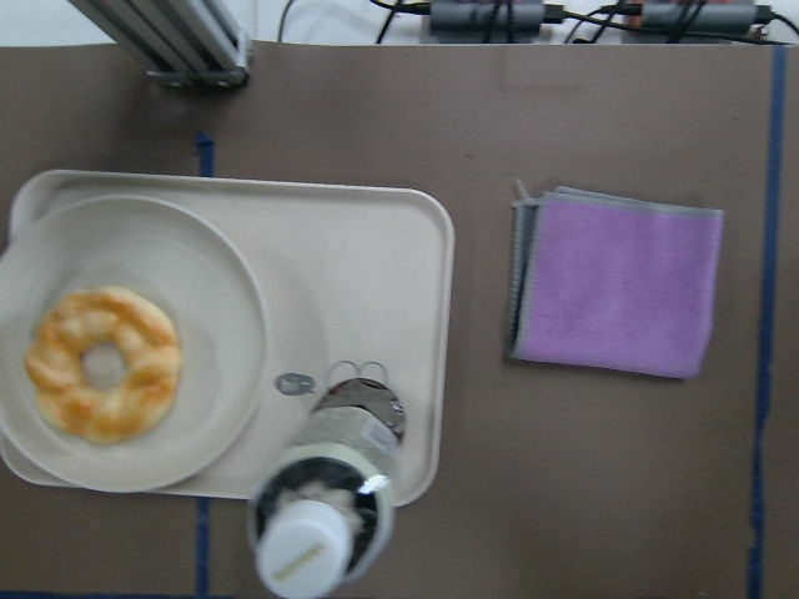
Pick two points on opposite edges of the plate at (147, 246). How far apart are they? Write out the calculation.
Actual size ≈ 19.7 cm
Opposite edges: (134, 196), (134, 491)
Apparent size = 491 − 196 = 295 px
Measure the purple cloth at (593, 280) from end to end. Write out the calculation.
Actual size ≈ 12.8 cm
Opposite edges: (524, 272), (714, 295)
Apparent size = √((714 − 524)² + (295 − 272)²) = 191 px
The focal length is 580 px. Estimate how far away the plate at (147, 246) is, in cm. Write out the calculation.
Distance from the camera = focal length × actual size / apparent size = 580 × 19.7 / 295 = 38.7 cm
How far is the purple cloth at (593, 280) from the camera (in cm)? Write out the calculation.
Distance from the camera = focal length × actual size / apparent size = 580 × 12.8 / 191 = 38.9 cm
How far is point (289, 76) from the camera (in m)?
0.405
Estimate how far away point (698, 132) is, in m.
0.403
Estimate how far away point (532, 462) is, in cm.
40.9
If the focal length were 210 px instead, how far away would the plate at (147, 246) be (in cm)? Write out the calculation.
Distance from the camera = focal length × actual size / apparent size = 210 × 19.7 / 295 = 14.0 cm
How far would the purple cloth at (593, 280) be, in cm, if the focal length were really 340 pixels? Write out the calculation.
Distance from the camera = focal length × actual size / apparent size = 340 × 12.8 / 191 = 22.8 cm
